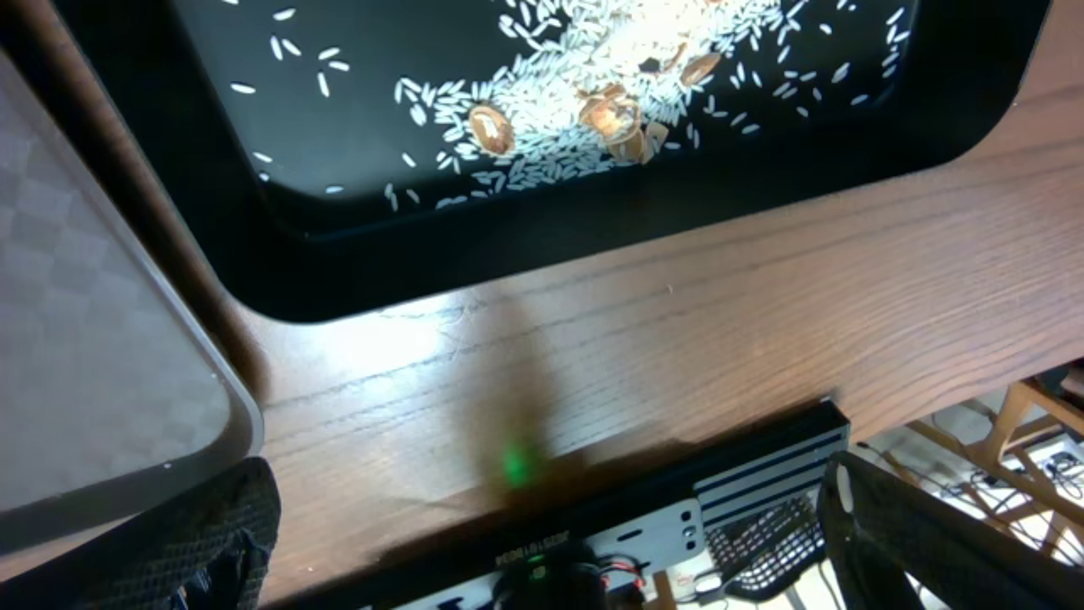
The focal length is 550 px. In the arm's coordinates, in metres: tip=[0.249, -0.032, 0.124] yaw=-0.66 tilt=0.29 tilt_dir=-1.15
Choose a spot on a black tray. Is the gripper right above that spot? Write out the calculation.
Black tray: pixel (317, 256)
Spot straight below the gripper: (445, 208)
Gap right in the image ≈ -0.049 m
Gap up in the image ≈ -0.012 m
Image right, in the arm's axes = (cos(yaw), sin(yaw)) = (cos(-0.66), sin(-0.66)) = (0.790, -0.613)
Image up, in the arm's axes = (-sin(yaw), cos(yaw)) = (0.613, 0.790)
Move = gap right × image right + gap up × image up = -0.049 × (0.790, -0.613) + (-0.012) × (0.613, 0.790) = (-0.046, 0.021) m
New position = tip + move = (0.249, -0.032) + (-0.046, 0.021) = (0.203, -0.011) m
Distance to move = √((-0.046)² + 0.021²) = 0.051 m
Lined up (within 0.02 m)? 0.051 ≥ 0.02, so no
